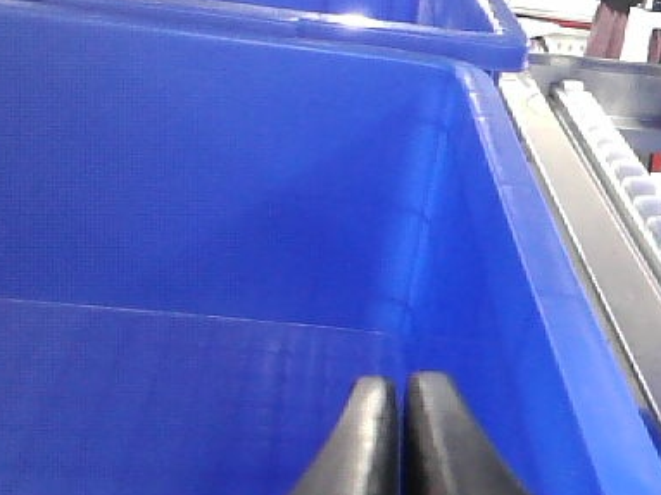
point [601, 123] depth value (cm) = 86
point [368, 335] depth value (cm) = 46
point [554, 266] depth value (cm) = 24
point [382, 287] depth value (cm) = 45
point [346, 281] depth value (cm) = 45
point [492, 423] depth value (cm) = 25
